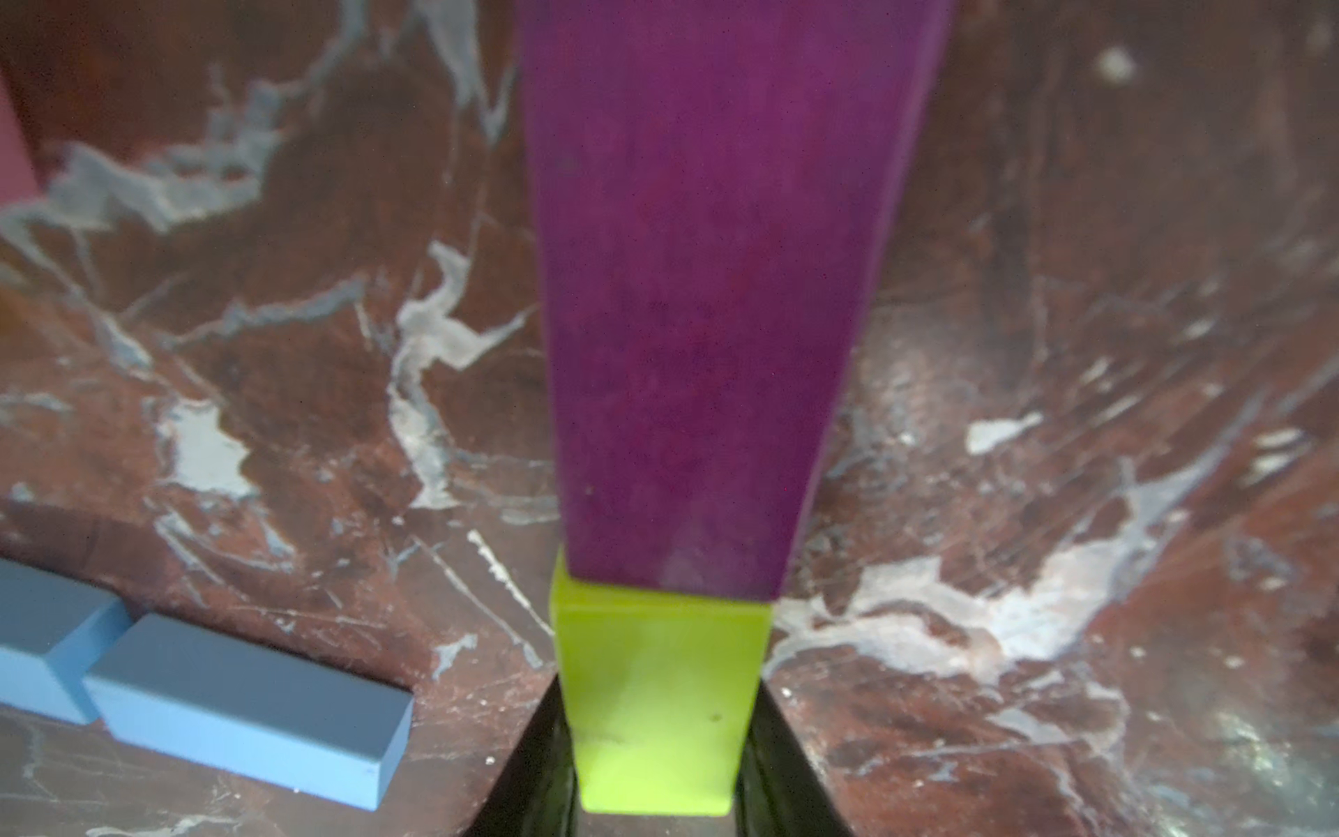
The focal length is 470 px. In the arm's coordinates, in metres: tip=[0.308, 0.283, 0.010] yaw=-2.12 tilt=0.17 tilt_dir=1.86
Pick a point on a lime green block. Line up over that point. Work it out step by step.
Lime green block: pixel (652, 690)
Where the gripper would land: (659, 686)
Offset right in the picture ≈ 0.001 m
Offset up in the picture ≈ 0.024 m
Picture right, in the arm's axes = (cos(yaw), sin(yaw)) = (cos(-2.12), sin(-2.12)) = (-0.522, -0.853)
Picture up, in the arm's axes = (-sin(yaw), cos(yaw)) = (0.853, -0.522)
Move = offset right · picture right + offset up · picture up = 0.001 · (-0.522, -0.853) + 0.024 · (0.853, -0.522) = (0.020, -0.013) m
New position = tip + move = (0.308, 0.283) + (0.020, -0.013) = (0.328, 0.270) m
Length of the move = √(0.020² + (-0.013)²) = 0.024 m
Lined up to begin with (within 0.02 m)? 0.024 ≥ 0.02, so no
